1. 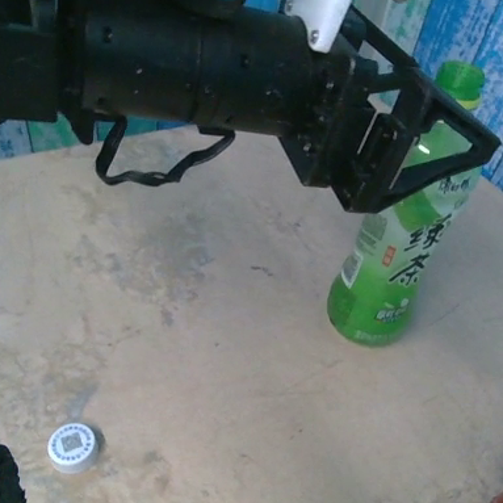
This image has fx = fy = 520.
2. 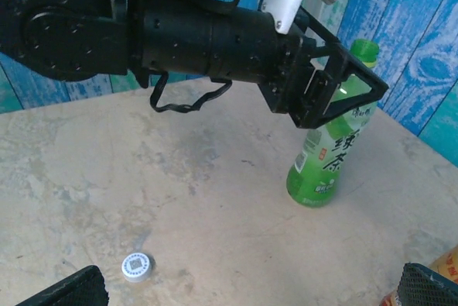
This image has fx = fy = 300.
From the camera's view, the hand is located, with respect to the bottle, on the left.
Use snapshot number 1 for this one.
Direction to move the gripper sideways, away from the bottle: left.
